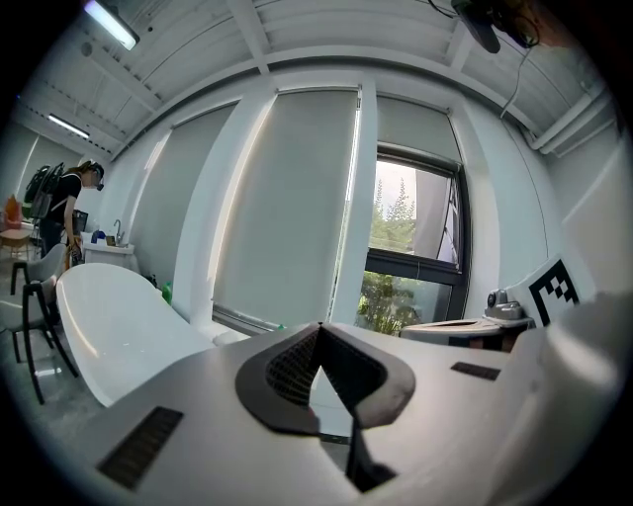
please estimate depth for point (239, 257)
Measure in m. Somewhere near 0.860 m.
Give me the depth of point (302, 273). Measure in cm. It's about 79.0 cm away.
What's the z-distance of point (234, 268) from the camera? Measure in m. The camera is 0.859 m from point (234, 268).
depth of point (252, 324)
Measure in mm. It's roughly 976 mm from the lens.
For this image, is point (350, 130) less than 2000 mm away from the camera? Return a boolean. true
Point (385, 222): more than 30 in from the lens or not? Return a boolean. true
